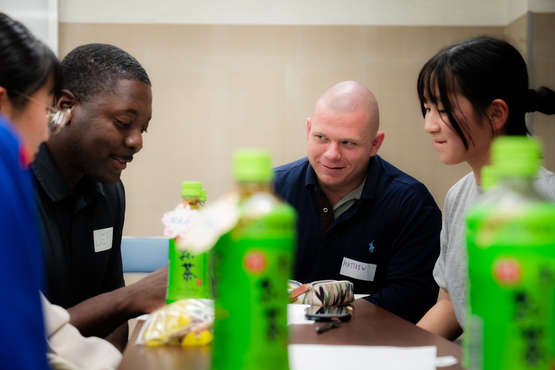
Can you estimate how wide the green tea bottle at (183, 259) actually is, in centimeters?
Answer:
Probably around 6.0 cm.
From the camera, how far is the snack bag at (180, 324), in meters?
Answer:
It's roughly 1.143 m from the lens.
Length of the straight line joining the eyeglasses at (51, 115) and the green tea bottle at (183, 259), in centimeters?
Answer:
roughly 37.8 cm
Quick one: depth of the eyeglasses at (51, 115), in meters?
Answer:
It's roughly 1.389 m from the lens.
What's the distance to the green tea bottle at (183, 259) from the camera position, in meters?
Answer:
Its depth is about 1.255 m.
